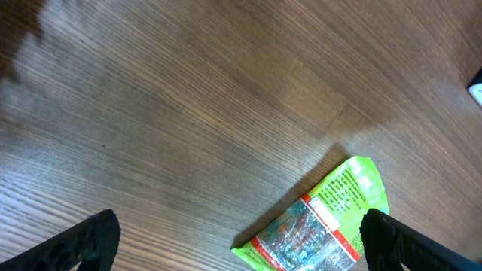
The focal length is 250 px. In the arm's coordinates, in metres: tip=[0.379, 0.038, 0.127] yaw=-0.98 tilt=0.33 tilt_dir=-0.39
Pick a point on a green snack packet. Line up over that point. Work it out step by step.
Green snack packet: pixel (310, 240)
Spot straight below the gripper: (199, 132)
Offset right in the picture ≈ 0.116 m
Offset up in the picture ≈ -0.127 m
Picture right, in the arm's axes = (cos(yaw), sin(yaw)) = (cos(-0.98), sin(-0.98)) = (0.557, -0.830)
Picture up, in the arm's axes = (-sin(yaw), cos(yaw)) = (0.830, 0.557)
Move = offset right × picture right + offset up × picture up = 0.116 × (0.557, -0.830) + (-0.127) × (0.830, 0.557) = (-0.041, -0.167) m
Goal = tip + move = (0.379, 0.038) + (-0.041, -0.167) = (0.338, -0.129) m
Length of the move = √((-0.041)² + (-0.167)²) = 0.172 m
Lined up to begin with (within 0.02 m)? 0.172 ≥ 0.02, so no
